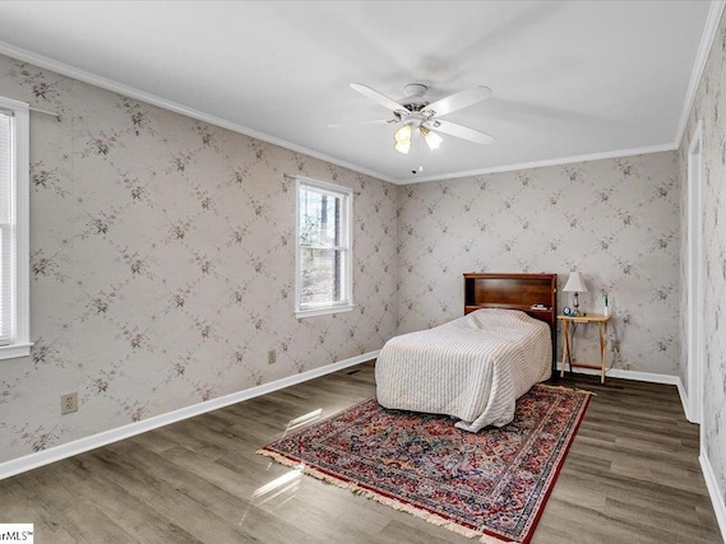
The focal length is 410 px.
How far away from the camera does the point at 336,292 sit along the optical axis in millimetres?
5068

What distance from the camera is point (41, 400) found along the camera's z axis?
8.58ft

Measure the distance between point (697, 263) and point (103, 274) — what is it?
4.32 m

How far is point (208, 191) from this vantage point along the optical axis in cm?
354

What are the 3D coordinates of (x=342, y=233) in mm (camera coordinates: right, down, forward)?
(-245, -476, 5104)

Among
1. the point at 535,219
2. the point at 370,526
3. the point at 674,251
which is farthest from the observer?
the point at 535,219

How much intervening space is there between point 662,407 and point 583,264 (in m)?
1.69

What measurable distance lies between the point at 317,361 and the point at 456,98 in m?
3.18

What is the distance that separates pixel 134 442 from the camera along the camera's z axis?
2.89m

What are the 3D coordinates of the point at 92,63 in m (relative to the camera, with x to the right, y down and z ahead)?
(-1.69, -1.31, 2.64)

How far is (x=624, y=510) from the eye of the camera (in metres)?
2.00

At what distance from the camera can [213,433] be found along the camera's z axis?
3.03 m

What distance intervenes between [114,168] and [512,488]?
3.28 m

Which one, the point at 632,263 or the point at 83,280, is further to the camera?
the point at 632,263

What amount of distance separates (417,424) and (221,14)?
2.91 m

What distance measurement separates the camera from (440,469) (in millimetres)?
2428

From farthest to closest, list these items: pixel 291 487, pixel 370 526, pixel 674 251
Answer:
pixel 674 251, pixel 291 487, pixel 370 526

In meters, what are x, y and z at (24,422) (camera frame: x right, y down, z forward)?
(-2.03, 0.91, 2.54)

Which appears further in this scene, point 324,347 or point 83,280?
point 324,347

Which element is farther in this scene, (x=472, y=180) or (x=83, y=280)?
(x=472, y=180)

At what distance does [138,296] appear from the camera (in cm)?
309

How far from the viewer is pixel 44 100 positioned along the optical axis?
104 inches

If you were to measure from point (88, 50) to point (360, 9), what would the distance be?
168 centimetres
